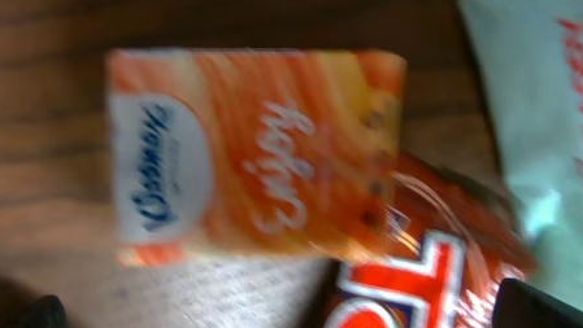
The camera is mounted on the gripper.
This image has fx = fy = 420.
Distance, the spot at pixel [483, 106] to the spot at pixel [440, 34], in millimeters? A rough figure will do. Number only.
27

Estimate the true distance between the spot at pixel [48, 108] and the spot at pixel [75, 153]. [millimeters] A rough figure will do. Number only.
16

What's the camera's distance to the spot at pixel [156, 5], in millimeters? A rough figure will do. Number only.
125

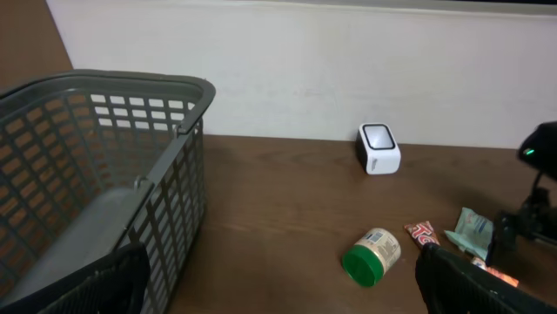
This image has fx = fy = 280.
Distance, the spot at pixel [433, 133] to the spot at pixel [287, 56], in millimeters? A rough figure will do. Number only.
488

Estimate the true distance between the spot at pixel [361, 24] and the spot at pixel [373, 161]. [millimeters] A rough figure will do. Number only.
324

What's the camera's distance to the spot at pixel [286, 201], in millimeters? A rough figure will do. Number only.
632

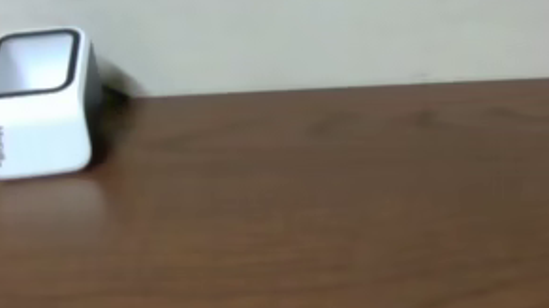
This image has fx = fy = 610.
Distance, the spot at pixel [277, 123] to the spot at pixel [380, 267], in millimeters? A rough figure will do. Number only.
225

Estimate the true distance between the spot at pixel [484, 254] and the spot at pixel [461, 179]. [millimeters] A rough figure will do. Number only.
89

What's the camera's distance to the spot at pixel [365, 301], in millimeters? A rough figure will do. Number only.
344

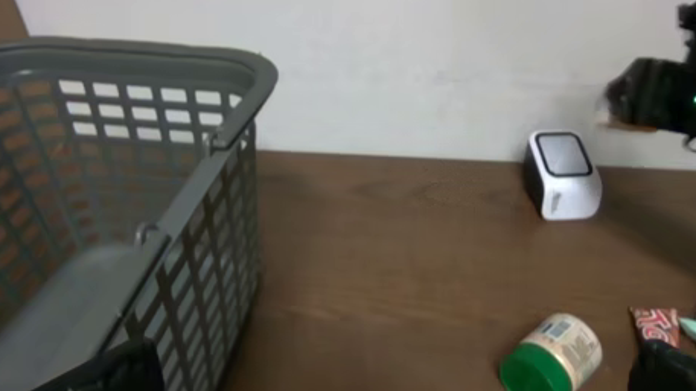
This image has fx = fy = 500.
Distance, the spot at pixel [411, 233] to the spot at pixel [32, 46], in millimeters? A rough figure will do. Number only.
469

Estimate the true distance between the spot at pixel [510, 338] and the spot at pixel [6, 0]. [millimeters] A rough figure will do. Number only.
808

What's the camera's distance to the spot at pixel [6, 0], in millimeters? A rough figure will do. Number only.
727

